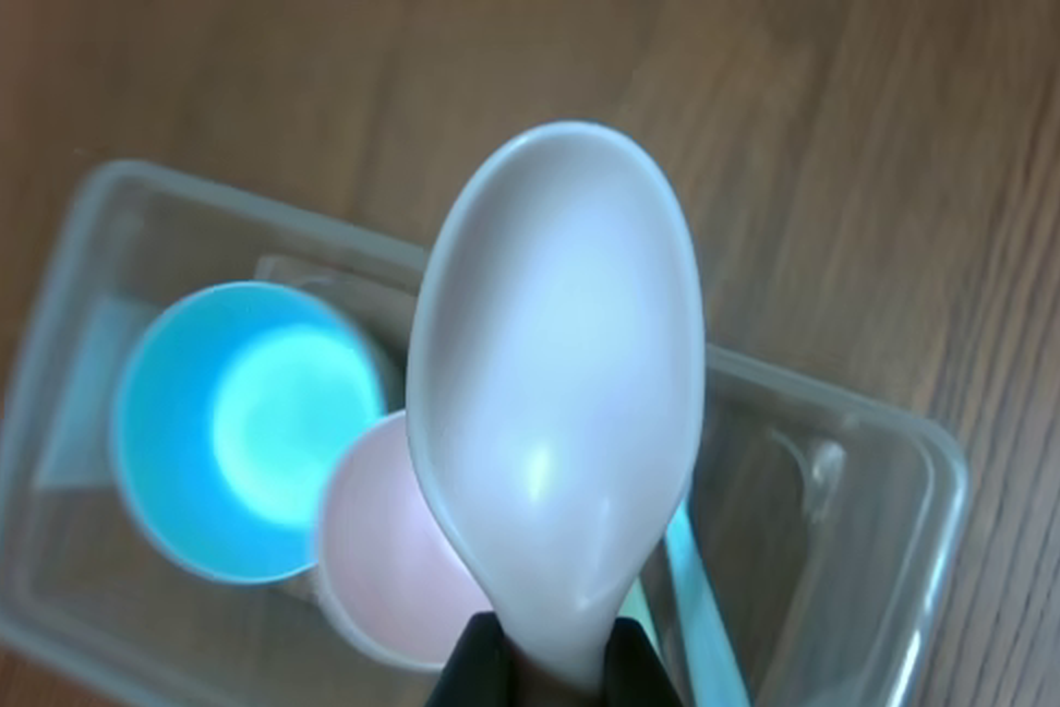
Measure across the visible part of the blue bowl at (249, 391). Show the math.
Real size ≈ 12.2 cm
Opposite edges: (173, 560), (301, 292)
Apparent size = √((301 − 173)² + (560 − 292)²) = 297 px
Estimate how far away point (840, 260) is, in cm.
30.3
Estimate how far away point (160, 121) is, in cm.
36.4
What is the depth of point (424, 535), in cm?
20.3
